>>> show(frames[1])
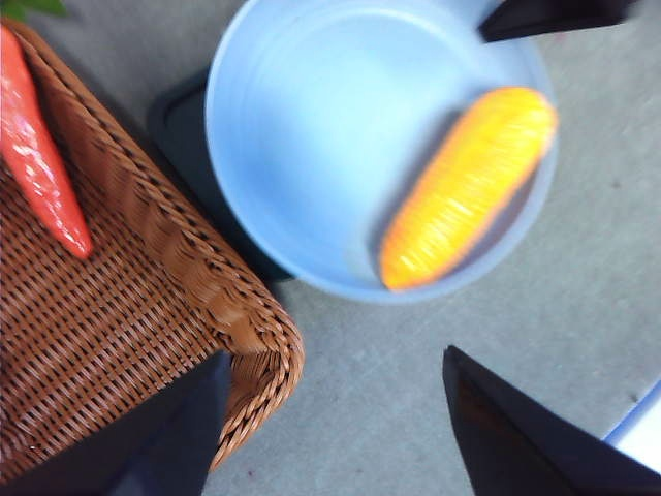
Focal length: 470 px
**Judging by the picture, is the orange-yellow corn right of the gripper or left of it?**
right

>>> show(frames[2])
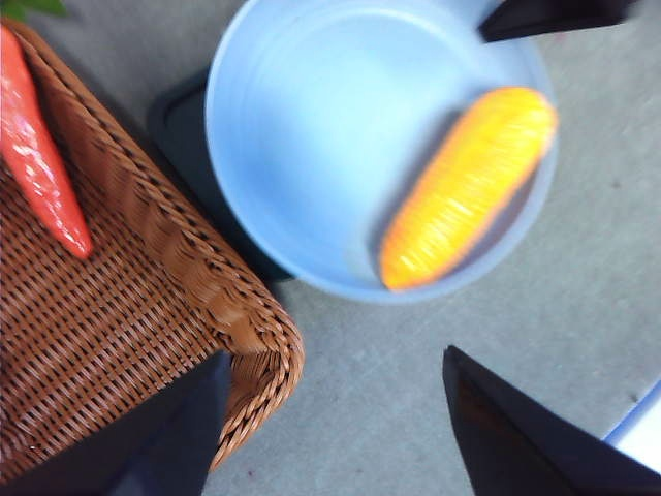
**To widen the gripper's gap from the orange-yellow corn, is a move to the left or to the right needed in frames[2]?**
left

